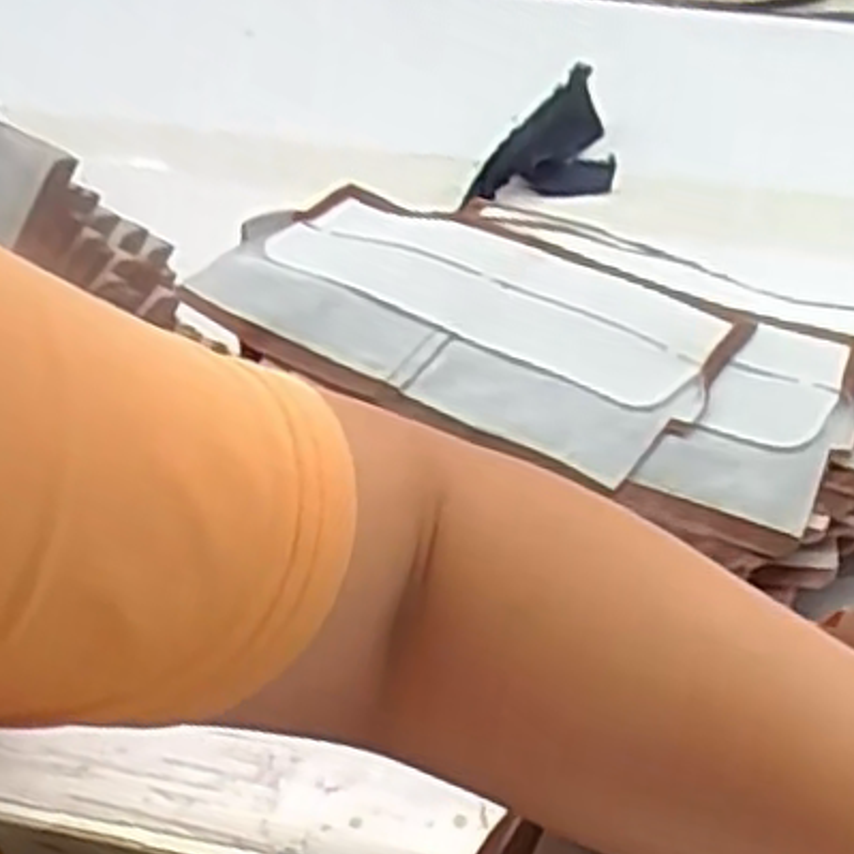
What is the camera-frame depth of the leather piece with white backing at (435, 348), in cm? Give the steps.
Edges: (250, 226), (693, 421)
Physical size parallel to the image plane ~ 21.6 cm
Size in pixels = sqrt((693 - 250)**2 + (421 - 226)**2) = 484 px
Focal length ~ 1240 px
Distance = focal length * physical size / size in pixels = 1240 * 21.6 / 484 = 55.3 cm
